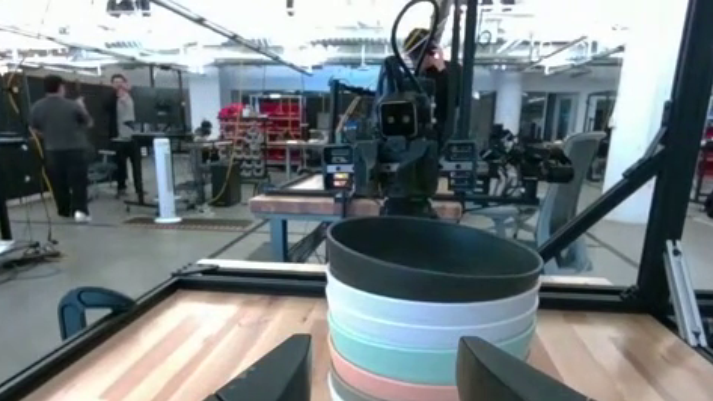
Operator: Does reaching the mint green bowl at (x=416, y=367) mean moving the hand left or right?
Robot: right
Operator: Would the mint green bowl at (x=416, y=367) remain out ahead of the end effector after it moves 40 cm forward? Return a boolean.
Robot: false
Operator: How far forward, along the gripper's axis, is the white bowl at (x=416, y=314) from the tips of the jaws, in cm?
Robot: ~17 cm
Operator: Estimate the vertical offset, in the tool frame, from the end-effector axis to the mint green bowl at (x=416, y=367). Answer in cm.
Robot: down by 10 cm
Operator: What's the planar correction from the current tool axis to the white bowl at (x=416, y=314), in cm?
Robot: right by 3 cm / down by 7 cm
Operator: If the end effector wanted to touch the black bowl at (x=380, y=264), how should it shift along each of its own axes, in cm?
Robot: right by 1 cm / down by 4 cm / forward by 18 cm
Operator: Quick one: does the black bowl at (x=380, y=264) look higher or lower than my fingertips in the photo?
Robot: higher
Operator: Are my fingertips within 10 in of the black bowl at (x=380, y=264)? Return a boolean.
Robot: true
